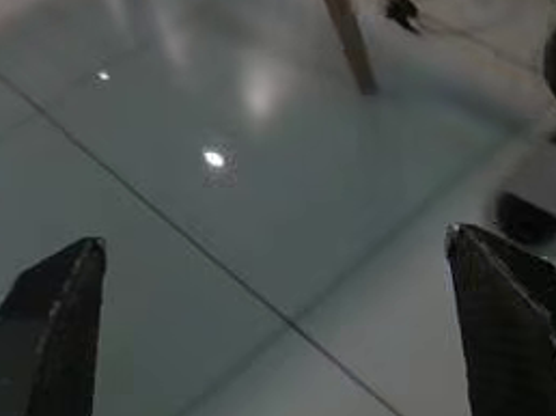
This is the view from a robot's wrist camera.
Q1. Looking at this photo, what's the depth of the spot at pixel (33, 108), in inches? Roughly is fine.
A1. 49 in

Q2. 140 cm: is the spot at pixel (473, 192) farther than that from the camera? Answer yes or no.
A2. no

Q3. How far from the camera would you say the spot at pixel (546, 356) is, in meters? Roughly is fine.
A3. 0.09 m

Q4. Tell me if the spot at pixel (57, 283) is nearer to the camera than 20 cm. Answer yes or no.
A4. yes

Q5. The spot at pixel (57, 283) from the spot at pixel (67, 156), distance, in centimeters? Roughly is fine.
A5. 110 cm

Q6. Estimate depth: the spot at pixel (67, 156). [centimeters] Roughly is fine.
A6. 117 cm

